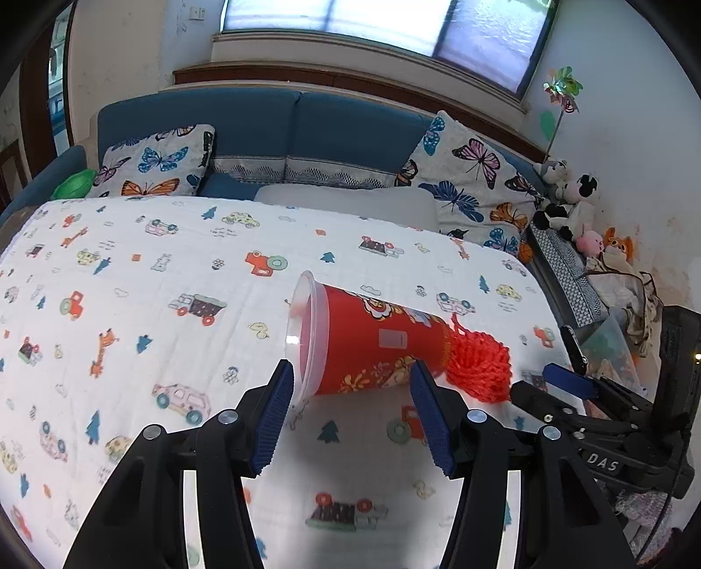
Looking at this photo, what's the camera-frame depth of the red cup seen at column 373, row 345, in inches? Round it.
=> about 6 in
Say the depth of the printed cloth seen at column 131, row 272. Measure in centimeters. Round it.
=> about 22 cm
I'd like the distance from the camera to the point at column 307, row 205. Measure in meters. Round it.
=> about 0.78 m
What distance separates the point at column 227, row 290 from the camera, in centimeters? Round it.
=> about 24 cm
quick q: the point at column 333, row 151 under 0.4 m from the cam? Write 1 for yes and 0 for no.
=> 0
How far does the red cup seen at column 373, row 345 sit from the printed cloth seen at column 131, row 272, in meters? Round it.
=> about 0.27 m
